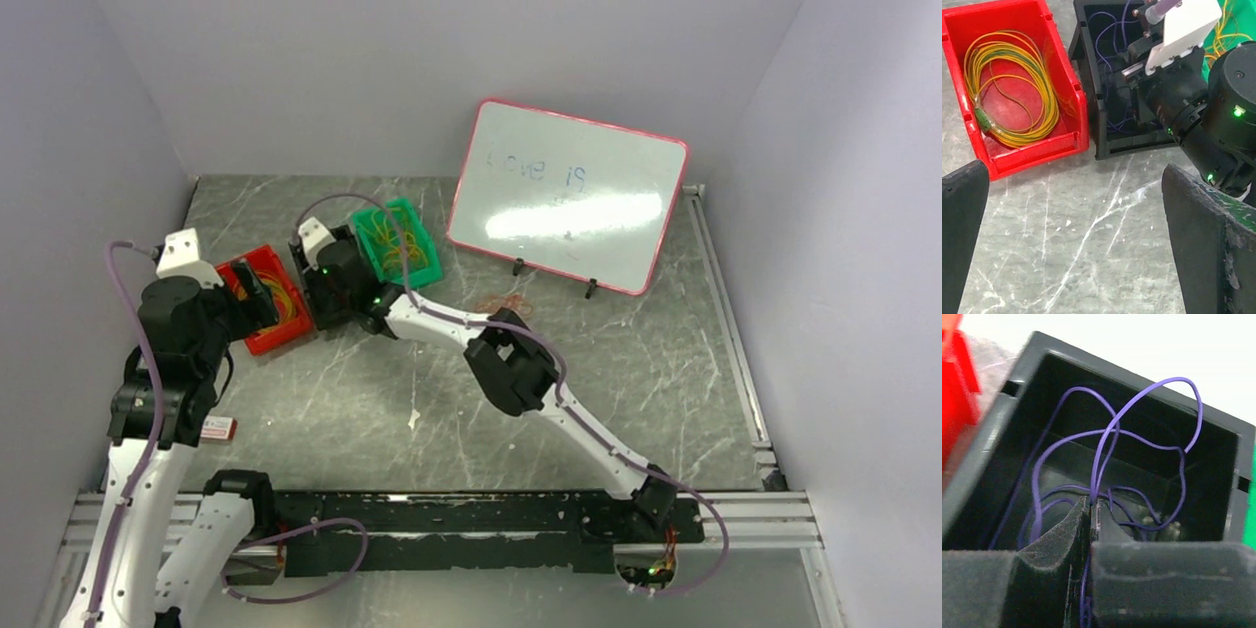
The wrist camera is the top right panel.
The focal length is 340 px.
<question>what length is the red bin @ (x=1069, y=104)
(in centimetres)</question>
<answer>18.3 cm</answer>
<question>How much jaw opening does the red bin @ (x=1069, y=104) require (centimetres)?</question>
<answer>11.9 cm</answer>
<question>depth of the red bin @ (x=1069, y=104)
(in centimetres)</question>
<answer>38.1 cm</answer>
